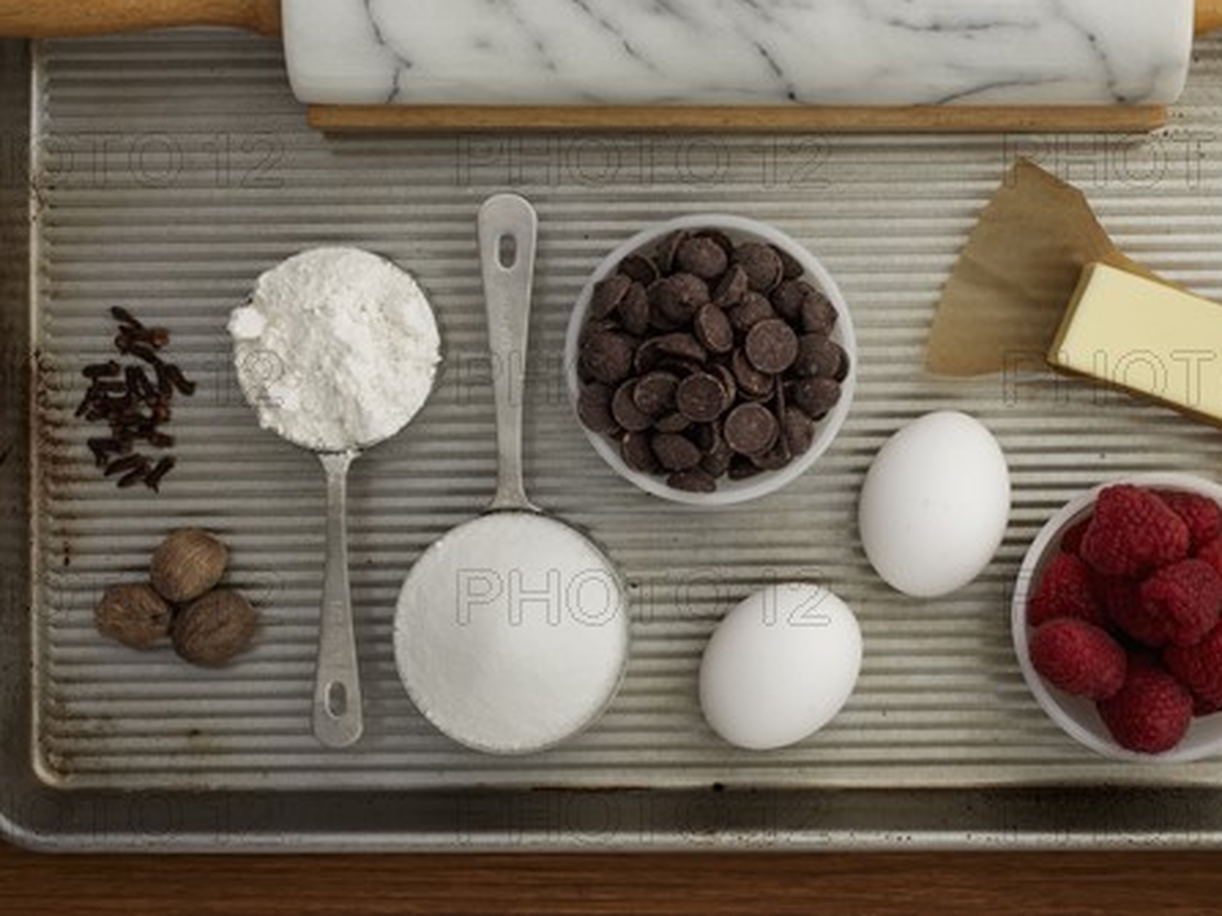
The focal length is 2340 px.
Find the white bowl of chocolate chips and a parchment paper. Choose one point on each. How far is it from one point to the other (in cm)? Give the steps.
White bowl of chocolate chips: at (712, 359), depth ≈ 68.9 cm
Parchment paper: at (1040, 291), depth ≈ 72.3 cm
Offset across the image ≈ 10.3 cm
Depth offset = 72.3 − 68.9 = 3.4 cm
Distance = √(offset across the image² + depth offset²) = √(10.3² + 3.4²) = 10.8 cm
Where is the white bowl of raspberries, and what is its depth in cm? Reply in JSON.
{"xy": [1157, 619], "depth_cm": 67.7}
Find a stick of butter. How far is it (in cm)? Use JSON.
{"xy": [1179, 348], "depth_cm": 70.2}
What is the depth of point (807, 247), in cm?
72.7
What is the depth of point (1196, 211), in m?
0.727
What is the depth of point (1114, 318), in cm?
70.2
